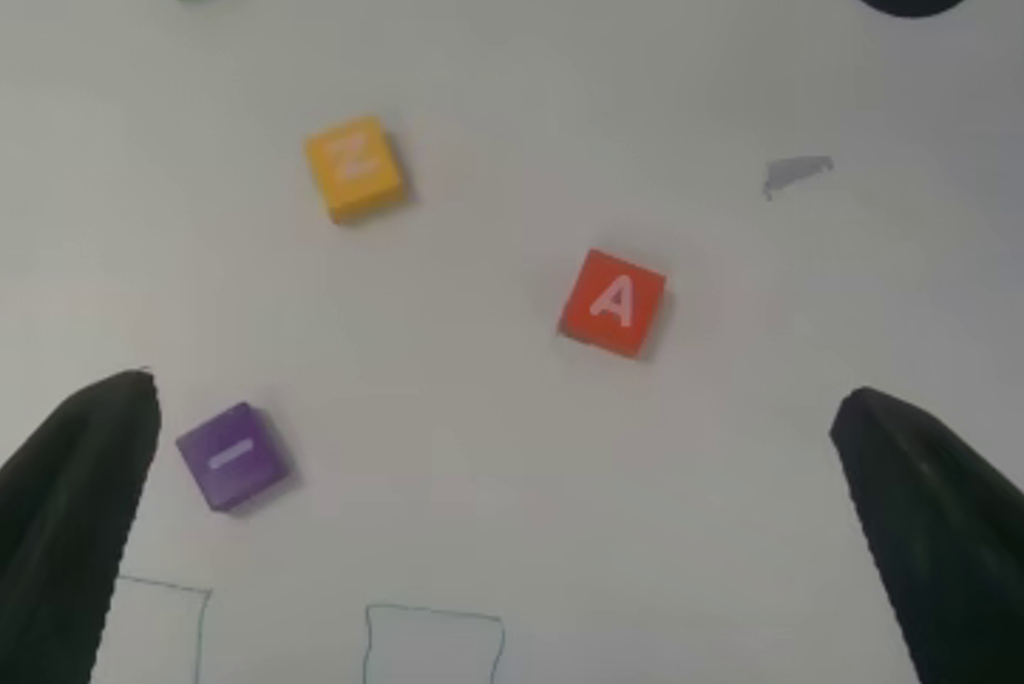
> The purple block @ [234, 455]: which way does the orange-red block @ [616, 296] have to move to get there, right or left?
left
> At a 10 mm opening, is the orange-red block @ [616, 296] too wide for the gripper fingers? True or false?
True
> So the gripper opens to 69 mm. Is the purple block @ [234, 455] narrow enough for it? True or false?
True
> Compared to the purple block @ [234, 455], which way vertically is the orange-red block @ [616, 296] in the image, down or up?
up
